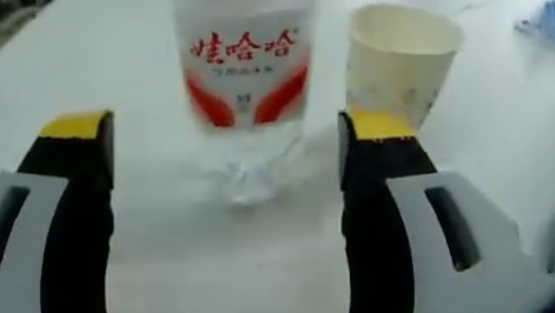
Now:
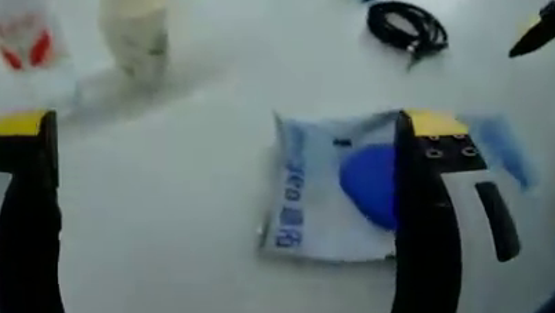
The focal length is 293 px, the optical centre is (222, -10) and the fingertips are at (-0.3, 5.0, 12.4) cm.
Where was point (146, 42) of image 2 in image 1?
[426, 92]
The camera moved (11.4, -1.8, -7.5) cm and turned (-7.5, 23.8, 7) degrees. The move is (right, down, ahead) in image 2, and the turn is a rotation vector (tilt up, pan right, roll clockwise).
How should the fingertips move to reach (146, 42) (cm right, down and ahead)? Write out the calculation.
In image 1: (426, 92)
Lens distortion: too large to triangulate
Depth: about 22.8 cm
Right of the camera: about -6.1 cm
Down from the camera: about 4.2 cm
From the fingertips = (right, down, depth) - fingertips = (-6.1, 4.2, 22.8) - (-0.3, 5.0, 12.4) = (-5.8, -0.8, 10.4) cm
Between the fingers? no
